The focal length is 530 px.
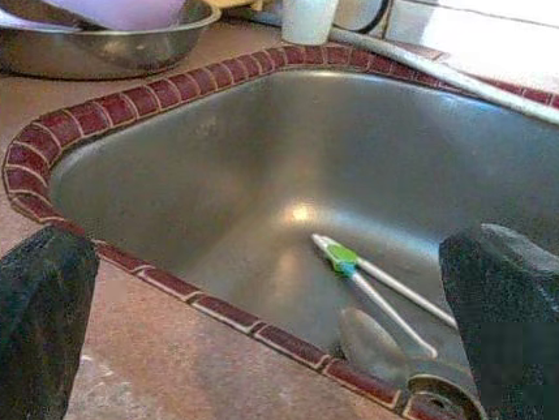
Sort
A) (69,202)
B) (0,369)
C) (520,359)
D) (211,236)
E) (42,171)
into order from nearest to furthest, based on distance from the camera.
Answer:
(0,369), (520,359), (42,171), (69,202), (211,236)

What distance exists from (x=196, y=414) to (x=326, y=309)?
0.281 metres

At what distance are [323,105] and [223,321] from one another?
30.8 cm

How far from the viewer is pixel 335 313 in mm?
381

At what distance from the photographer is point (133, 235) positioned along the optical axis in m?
0.290

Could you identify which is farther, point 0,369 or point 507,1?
point 507,1

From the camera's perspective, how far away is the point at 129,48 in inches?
10.66

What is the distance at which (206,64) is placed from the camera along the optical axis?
1.116ft

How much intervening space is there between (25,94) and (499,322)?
0.794 feet

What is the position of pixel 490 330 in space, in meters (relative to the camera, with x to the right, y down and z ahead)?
(0.034, 0.020, 0.089)

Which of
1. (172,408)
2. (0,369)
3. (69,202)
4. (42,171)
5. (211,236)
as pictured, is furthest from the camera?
(211,236)

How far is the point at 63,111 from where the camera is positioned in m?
0.242

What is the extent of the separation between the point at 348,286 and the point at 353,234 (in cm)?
5.4

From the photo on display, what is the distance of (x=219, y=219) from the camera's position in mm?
382

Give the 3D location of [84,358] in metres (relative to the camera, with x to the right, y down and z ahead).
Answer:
(-0.045, 0.034, 0.117)

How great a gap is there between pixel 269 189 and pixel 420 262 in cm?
13.4

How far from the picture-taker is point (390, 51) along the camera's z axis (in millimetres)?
418

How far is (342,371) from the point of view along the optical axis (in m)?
0.126

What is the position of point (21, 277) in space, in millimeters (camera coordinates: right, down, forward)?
(-36, 9, 70)

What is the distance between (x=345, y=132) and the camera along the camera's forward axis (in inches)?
16.81

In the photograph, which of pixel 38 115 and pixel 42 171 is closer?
pixel 42 171

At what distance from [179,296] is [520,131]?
319mm

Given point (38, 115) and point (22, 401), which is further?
point (38, 115)
